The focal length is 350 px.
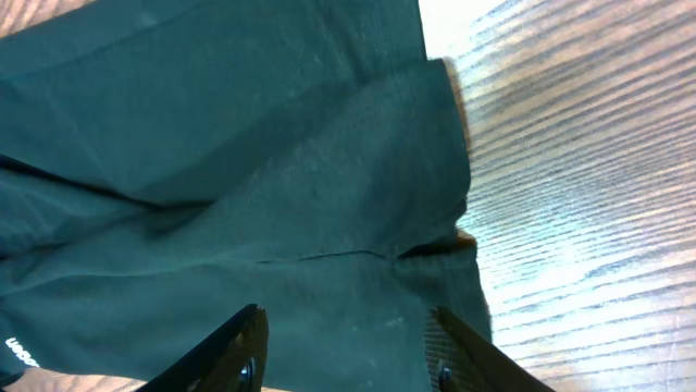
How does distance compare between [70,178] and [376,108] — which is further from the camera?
[70,178]

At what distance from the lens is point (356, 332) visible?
0.221 meters

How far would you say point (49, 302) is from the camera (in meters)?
0.303

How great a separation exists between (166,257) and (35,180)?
12.3cm

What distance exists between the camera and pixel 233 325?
0.256ft

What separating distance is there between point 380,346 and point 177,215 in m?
0.153

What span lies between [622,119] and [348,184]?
11.8 centimetres

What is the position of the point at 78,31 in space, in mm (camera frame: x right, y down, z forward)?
(-148, -91, 194)

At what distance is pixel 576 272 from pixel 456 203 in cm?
6.8

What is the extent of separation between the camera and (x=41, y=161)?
24.5 centimetres

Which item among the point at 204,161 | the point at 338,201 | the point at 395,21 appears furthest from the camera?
the point at 204,161

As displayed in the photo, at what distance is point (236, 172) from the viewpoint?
0.667 feet

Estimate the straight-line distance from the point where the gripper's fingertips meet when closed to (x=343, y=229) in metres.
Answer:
0.098

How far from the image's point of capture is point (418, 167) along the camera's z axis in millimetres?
167

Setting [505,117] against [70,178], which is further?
[70,178]

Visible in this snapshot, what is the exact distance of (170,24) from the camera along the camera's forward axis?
17.6cm

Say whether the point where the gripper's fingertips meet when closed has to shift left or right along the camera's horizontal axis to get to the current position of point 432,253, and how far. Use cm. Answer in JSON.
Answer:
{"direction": "right", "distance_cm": 4.6}

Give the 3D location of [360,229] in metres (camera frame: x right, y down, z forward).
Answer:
(0.008, 0.018, 0.189)

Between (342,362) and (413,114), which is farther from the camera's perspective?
(342,362)

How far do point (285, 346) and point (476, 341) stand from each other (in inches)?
7.97

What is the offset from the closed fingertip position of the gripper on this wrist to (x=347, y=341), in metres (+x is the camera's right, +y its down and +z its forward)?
(0.002, 0.059, 0.132)

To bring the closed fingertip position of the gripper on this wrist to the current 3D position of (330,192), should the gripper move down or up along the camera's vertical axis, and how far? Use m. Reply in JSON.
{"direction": "up", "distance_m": 0.036}

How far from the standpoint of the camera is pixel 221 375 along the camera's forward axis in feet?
0.215

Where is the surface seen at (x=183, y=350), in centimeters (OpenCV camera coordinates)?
(-13.1, 12.6, 28.5)

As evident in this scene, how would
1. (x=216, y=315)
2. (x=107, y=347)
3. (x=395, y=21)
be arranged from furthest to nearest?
(x=107, y=347) > (x=216, y=315) > (x=395, y=21)

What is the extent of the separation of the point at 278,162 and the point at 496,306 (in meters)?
0.140

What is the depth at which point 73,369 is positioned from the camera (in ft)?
1.120
